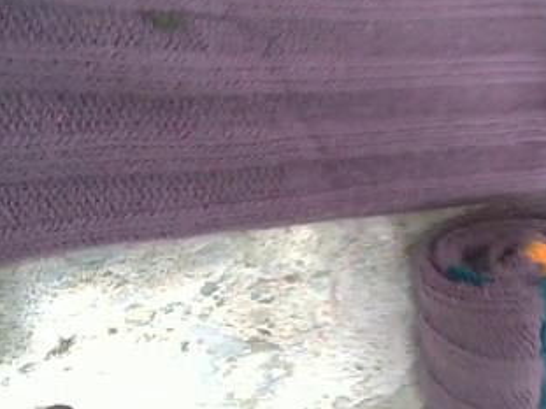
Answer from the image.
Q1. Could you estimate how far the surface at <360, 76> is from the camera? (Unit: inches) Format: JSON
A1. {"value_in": 4.5}

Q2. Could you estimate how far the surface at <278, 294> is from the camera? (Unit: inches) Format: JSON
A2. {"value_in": 5.3}

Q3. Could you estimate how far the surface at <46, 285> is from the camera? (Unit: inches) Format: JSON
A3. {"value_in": 4.5}

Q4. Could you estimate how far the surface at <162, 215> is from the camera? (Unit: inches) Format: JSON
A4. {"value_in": 4.2}

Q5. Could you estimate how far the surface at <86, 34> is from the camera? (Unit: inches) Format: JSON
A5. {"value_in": 3.8}

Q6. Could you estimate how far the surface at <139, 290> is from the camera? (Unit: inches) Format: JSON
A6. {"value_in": 4.8}

